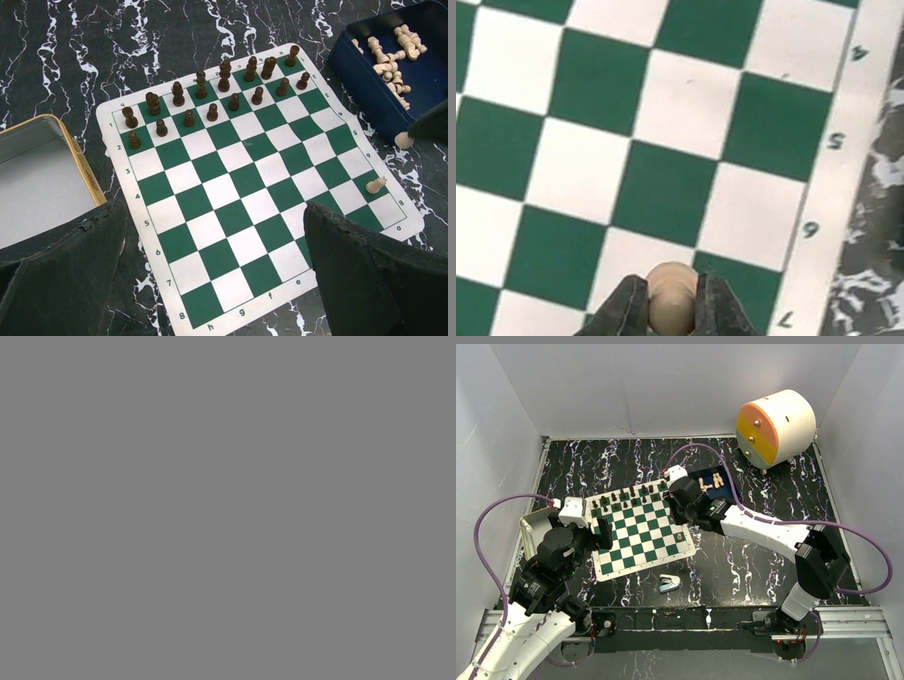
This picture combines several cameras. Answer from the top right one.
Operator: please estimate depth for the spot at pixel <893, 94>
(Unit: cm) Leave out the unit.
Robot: 26.9
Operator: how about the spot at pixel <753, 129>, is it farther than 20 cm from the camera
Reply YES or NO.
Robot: YES
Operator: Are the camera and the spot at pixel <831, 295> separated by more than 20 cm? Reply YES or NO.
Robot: YES
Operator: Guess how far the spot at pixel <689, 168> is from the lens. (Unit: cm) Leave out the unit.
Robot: 27.5
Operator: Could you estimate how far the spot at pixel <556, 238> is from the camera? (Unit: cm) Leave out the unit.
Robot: 28.0
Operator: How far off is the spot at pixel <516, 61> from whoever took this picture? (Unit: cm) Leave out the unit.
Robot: 28.4
